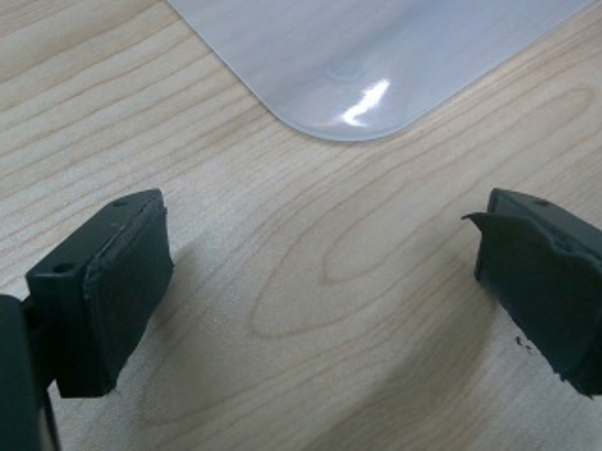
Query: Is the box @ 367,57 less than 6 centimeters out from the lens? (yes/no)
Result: no
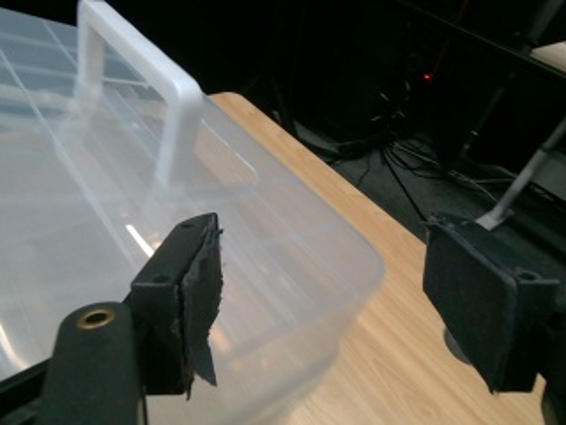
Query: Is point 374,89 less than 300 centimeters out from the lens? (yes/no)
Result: yes
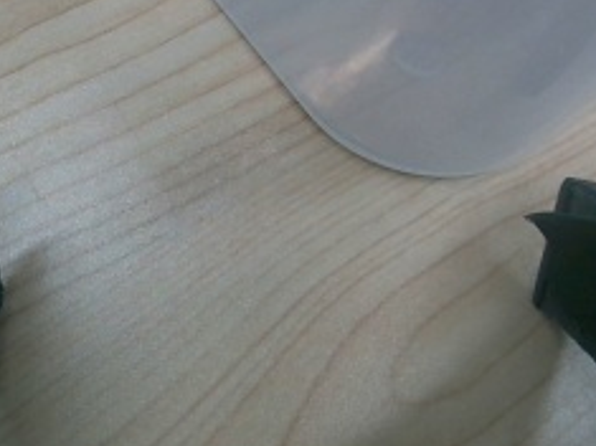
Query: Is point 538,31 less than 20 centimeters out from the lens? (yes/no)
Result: yes
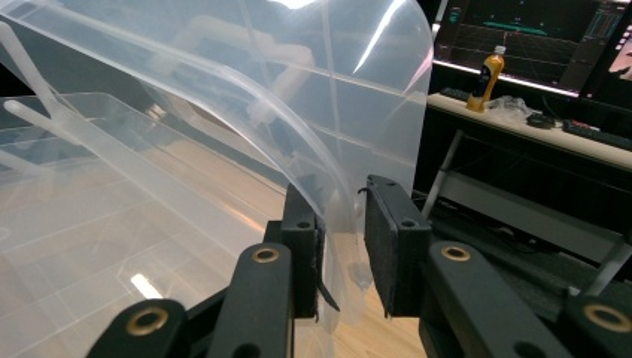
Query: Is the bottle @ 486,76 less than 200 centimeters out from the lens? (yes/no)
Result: yes
